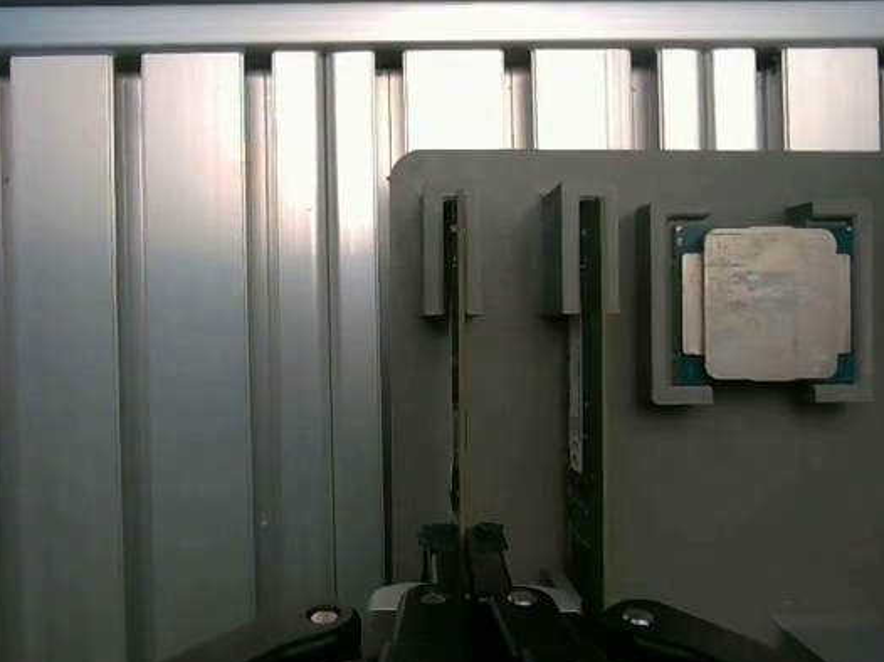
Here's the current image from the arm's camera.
Query: Not the length, the width: how wide is the square silver processor chip?
Result: 4.3 centimeters.
Query: depth from camera for the grey holder
Result: 19.6 centimeters.
Query: Not the pixel distance, the real one: how far is the square silver processor chip at (768, 306) from the grey holder at (511, 410)?
Result: 7.8 centimeters.
